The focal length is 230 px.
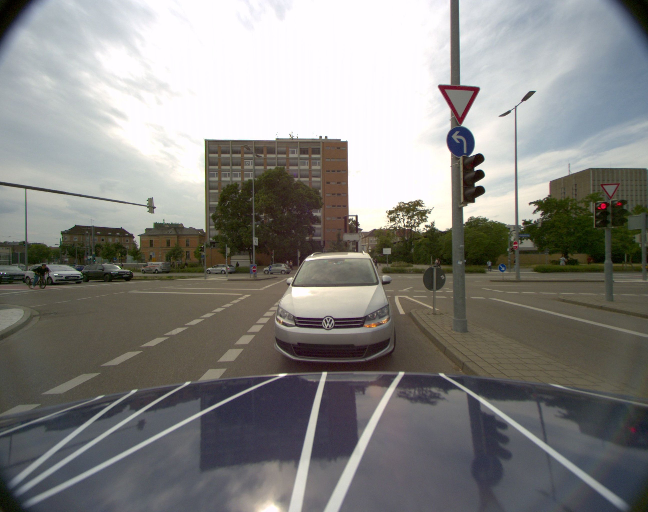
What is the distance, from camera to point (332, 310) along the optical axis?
10.4ft

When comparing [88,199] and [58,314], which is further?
[88,199]

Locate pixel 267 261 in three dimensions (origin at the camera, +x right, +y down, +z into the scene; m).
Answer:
(-14.39, 0.71, 56.27)

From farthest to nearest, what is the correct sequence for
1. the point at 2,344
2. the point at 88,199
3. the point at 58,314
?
the point at 88,199
the point at 58,314
the point at 2,344

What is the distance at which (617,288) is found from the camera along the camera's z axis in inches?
481

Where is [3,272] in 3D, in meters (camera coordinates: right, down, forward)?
(-28.16, 1.24, 19.94)

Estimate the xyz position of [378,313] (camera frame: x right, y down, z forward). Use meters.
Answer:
(0.75, 0.78, 3.21)

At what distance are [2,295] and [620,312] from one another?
2725cm

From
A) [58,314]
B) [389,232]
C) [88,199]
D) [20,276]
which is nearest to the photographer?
[58,314]

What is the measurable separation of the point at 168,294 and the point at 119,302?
7.00 ft

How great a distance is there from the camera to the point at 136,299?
10.6 m

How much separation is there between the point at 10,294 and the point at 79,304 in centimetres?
811

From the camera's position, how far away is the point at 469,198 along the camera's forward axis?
3.76 m

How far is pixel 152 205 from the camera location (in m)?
16.6

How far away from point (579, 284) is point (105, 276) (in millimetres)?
35795

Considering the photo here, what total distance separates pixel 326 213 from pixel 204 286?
5699 centimetres

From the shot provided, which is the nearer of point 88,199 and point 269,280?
point 88,199

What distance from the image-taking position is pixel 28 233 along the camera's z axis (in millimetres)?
31046

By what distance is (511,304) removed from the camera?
26.4 feet

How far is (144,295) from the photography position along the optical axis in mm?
11563

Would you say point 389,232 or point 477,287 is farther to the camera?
point 389,232

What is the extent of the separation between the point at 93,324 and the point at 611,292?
20.5 metres

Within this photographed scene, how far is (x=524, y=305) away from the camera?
25.6ft
